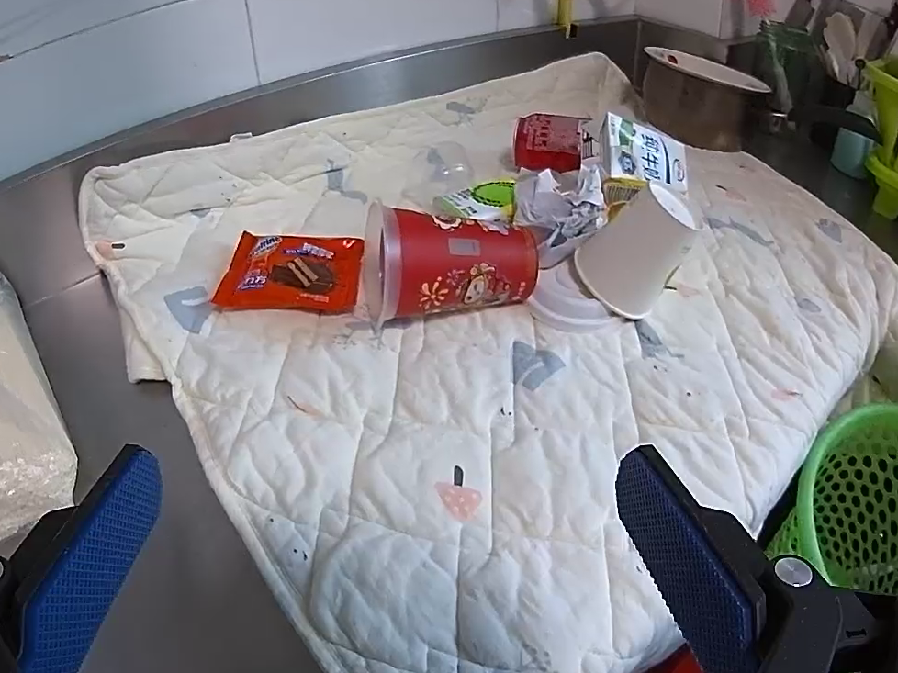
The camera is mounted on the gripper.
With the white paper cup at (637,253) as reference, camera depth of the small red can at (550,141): farther.
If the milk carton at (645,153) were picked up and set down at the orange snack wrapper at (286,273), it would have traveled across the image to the left.
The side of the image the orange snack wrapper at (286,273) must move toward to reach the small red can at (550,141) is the right.
